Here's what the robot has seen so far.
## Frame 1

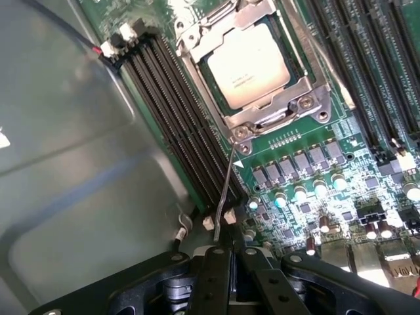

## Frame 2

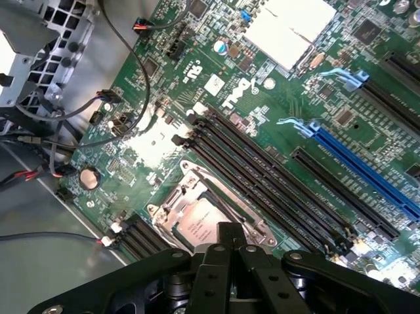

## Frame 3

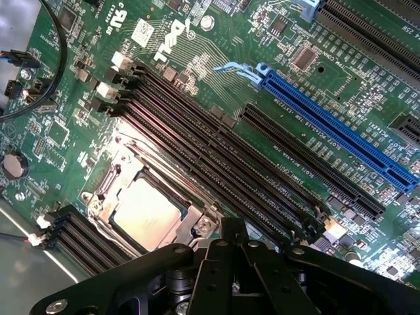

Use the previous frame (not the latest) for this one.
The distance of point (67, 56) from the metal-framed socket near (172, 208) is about 178 mm.
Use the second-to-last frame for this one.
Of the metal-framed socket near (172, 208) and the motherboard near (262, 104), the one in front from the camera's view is the motherboard.
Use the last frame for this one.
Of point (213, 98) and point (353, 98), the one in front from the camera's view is point (353, 98).
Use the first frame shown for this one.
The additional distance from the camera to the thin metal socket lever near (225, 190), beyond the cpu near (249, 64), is 38 mm.
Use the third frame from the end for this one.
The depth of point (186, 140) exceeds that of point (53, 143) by 58 mm.
